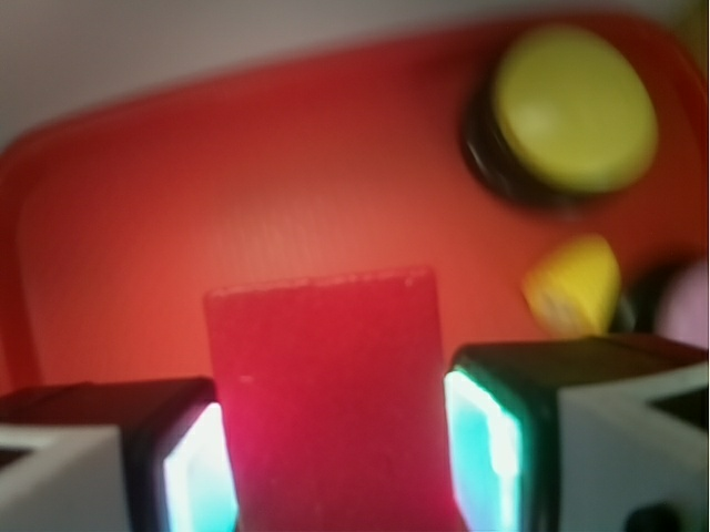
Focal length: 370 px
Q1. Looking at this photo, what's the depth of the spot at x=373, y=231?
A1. 18.1 cm

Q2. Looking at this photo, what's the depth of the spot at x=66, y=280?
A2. 18.1 cm

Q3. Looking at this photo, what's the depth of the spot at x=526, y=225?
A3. 17.9 cm

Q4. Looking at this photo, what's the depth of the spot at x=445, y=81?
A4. 18.7 cm

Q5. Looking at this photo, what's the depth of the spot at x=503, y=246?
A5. 17.9 cm

